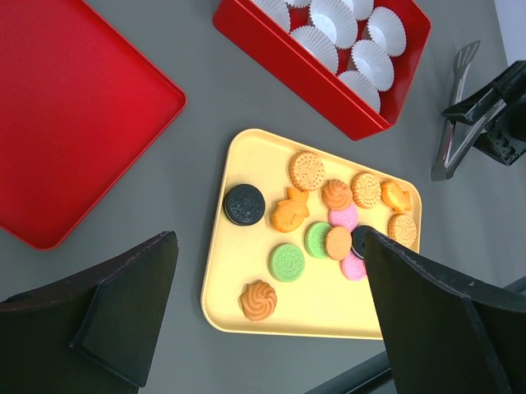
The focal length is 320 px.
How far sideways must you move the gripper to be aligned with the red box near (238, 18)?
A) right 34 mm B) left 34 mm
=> B
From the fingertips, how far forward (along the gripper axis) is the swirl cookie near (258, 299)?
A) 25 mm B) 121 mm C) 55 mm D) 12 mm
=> C
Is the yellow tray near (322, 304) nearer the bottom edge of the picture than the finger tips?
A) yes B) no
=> A
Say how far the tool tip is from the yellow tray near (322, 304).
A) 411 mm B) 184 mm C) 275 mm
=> C
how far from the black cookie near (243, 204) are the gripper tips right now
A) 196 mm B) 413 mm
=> A
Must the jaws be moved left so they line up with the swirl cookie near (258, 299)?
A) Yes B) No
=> A
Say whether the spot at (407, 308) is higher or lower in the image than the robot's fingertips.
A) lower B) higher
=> A
